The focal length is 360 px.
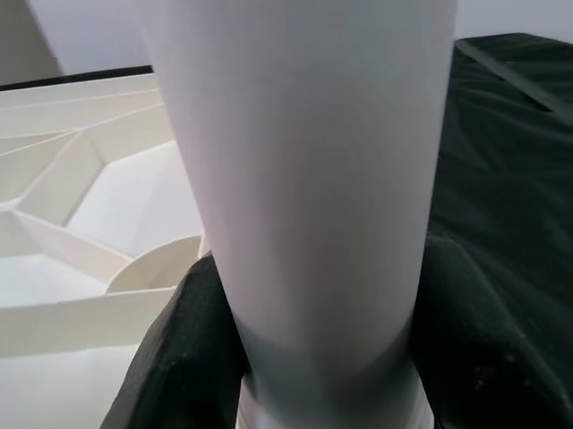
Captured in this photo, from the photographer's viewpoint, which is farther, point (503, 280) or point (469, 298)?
point (503, 280)

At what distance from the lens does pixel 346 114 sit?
5.1cm

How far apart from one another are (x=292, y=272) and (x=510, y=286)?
214mm

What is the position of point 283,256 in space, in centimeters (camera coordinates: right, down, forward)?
(0.0, 0.7, 5.1)

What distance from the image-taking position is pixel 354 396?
64 millimetres

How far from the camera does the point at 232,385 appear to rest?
0.063 meters

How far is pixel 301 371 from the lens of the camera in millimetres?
61

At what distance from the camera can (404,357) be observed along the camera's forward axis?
0.213 feet

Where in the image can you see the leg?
(303,196)

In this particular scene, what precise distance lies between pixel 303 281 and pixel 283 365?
0.019 meters

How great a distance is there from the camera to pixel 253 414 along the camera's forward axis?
0.075m

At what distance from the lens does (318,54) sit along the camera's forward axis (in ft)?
0.153

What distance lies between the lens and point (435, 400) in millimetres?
61

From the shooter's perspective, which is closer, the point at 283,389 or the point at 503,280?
the point at 283,389

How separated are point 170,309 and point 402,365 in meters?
0.043

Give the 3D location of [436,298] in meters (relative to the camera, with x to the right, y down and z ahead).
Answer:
(0.025, 0.015, 0.060)

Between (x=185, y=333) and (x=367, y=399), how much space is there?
35mm
